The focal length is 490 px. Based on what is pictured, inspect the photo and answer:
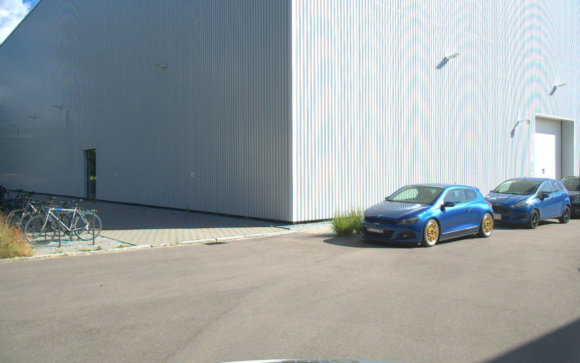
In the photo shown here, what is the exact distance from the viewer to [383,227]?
36.6ft

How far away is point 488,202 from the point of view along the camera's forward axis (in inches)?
516

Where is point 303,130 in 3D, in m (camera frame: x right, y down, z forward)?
(0.27, -1.40, 14.99)

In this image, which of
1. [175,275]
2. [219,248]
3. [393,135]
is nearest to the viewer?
[175,275]

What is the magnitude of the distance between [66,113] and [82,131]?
149 inches

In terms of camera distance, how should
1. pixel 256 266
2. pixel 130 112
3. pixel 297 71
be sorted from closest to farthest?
pixel 256 266
pixel 297 71
pixel 130 112

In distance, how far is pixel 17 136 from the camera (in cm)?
4529

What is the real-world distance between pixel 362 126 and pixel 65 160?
24.6 metres

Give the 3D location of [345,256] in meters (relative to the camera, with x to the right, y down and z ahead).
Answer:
(0.99, 1.47, 9.59)

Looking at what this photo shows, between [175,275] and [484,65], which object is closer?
[175,275]

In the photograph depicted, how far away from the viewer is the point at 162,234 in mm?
13371

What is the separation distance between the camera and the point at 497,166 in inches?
891

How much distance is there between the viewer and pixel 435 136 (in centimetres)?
1946

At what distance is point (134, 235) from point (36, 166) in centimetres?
3138

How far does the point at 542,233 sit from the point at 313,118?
24.1ft

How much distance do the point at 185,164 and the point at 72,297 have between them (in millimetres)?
13995

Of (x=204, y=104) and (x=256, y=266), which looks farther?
(x=204, y=104)

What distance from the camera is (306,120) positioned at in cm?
1508

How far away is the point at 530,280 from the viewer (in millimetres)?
7734

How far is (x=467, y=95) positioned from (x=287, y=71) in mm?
9761

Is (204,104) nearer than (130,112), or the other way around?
(204,104)

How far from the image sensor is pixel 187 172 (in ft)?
65.3

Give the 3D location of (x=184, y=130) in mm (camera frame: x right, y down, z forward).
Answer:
(-4558, -1897, 20107)
